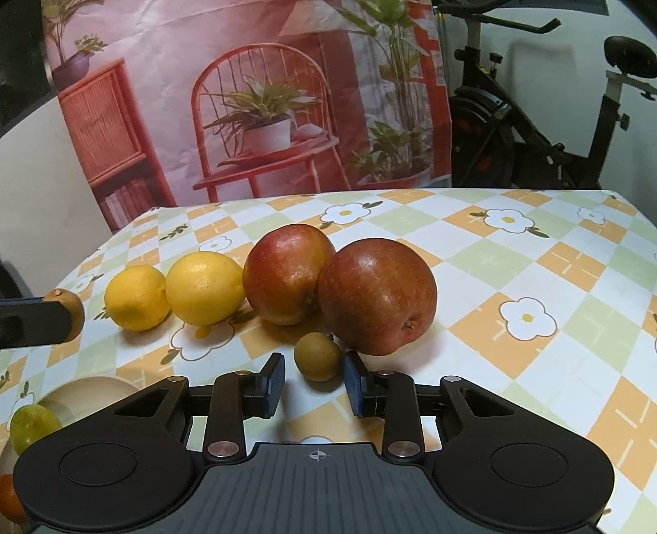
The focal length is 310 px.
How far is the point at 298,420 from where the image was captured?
150 mm

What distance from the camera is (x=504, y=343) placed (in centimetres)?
15.4

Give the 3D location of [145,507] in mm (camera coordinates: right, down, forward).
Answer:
(-28, 37, 35)

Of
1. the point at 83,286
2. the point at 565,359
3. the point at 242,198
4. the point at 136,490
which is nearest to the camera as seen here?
the point at 136,490

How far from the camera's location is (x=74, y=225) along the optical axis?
0.88m

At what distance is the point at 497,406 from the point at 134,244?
501 mm

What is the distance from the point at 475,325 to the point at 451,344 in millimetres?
22

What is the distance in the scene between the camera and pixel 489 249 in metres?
0.23

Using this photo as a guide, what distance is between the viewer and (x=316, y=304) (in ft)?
0.62

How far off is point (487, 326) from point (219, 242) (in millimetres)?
293

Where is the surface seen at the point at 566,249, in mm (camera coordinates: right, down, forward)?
(224, -34, 203)

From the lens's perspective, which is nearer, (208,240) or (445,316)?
(445,316)

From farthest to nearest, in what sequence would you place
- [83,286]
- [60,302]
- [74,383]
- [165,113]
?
[165,113], [83,286], [74,383], [60,302]

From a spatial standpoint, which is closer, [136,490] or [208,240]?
[136,490]

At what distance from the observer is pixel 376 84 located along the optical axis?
82.1cm

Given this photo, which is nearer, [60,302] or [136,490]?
[136,490]

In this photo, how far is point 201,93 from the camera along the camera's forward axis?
0.65m

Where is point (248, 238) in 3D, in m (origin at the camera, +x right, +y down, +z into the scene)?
(-0.075, -0.055, 0.339)

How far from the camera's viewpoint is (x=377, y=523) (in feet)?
0.12

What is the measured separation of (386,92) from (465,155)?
0.46m

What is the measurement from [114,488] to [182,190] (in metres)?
0.85

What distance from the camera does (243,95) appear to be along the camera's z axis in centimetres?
69.9

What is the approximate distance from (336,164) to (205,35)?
0.57m
